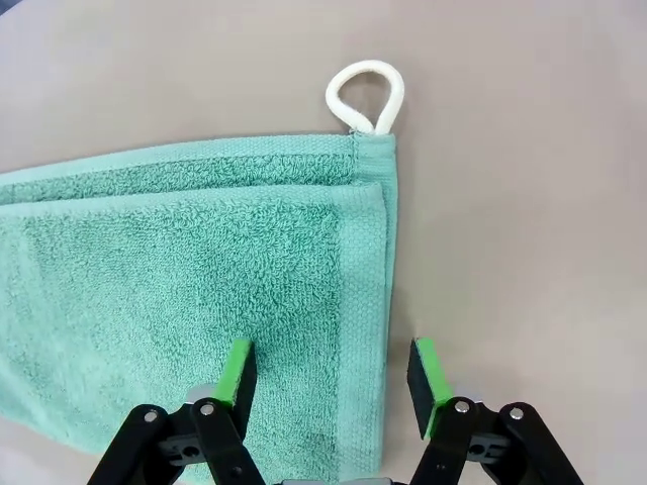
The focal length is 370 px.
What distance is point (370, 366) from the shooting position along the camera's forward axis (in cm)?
15.1

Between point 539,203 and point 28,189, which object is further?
point 28,189

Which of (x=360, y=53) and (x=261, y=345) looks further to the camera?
(x=261, y=345)

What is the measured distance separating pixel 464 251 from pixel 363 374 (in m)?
0.067

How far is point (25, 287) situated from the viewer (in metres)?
0.171

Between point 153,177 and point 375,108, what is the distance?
0.098m

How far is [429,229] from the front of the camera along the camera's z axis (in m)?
0.142

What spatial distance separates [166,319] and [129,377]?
0.050m

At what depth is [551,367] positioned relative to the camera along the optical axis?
0.152 m

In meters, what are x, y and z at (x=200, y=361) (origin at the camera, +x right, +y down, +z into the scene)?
(-0.059, 0.053, 0.164)

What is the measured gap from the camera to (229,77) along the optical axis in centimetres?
13.4

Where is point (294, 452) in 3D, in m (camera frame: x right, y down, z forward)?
(-0.015, 0.101, 0.164)

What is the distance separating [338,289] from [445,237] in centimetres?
4.8

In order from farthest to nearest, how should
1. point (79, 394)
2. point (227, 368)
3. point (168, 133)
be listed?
1. point (79, 394)
2. point (168, 133)
3. point (227, 368)

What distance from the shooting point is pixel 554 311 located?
0.474 feet

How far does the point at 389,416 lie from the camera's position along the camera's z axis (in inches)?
6.54

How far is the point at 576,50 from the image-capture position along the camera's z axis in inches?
4.53

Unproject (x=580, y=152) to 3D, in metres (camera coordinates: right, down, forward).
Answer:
(0.110, -0.042, 0.126)

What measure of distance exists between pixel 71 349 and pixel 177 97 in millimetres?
157

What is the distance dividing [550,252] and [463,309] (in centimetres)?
4.7

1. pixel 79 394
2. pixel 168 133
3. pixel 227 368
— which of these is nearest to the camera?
pixel 227 368

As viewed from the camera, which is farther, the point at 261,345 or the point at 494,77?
the point at 261,345

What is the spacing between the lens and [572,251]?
0.137m
